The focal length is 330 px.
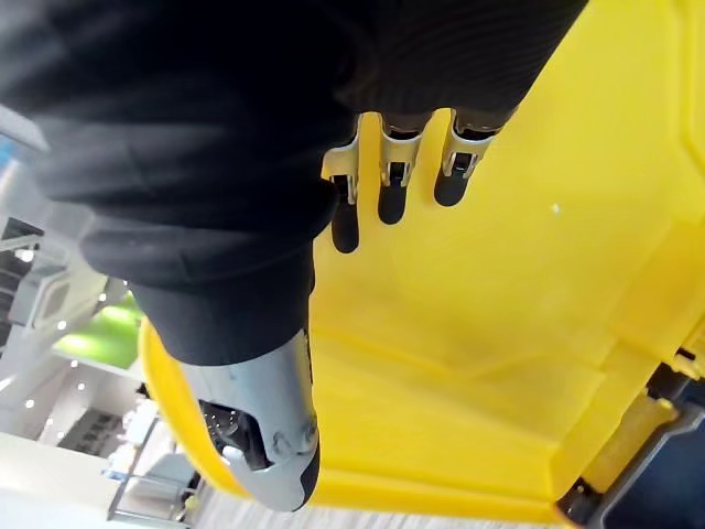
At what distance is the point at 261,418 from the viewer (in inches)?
2.90

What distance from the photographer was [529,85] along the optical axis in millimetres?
72

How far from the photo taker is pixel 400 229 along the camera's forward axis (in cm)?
16.4

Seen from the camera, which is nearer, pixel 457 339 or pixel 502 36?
pixel 502 36

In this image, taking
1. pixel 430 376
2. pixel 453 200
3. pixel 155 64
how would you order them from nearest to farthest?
pixel 155 64
pixel 453 200
pixel 430 376

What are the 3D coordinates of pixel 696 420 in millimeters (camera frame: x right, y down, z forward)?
(217, 89, 199)

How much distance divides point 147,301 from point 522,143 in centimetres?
16.9

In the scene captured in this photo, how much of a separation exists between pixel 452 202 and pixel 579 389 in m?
0.174

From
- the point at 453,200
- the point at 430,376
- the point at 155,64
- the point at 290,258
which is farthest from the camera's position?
the point at 430,376

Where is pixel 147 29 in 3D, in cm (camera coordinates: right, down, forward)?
(-2.1, -2.6, 3.5)

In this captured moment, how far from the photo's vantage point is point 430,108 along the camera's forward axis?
74 millimetres

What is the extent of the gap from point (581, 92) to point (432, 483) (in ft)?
0.719

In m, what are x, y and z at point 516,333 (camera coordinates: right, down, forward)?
(0.106, 0.035, 0.205)

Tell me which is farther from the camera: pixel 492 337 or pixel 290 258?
pixel 492 337

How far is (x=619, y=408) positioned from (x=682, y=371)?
0.142 feet

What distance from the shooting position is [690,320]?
195mm

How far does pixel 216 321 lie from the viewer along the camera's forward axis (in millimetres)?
60

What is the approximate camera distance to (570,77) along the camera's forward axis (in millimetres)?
152

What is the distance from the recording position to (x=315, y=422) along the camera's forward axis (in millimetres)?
88

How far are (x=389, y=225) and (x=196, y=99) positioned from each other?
0.127m

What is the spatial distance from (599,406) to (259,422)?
0.254 m

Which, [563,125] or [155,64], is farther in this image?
[563,125]

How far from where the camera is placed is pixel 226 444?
76 millimetres
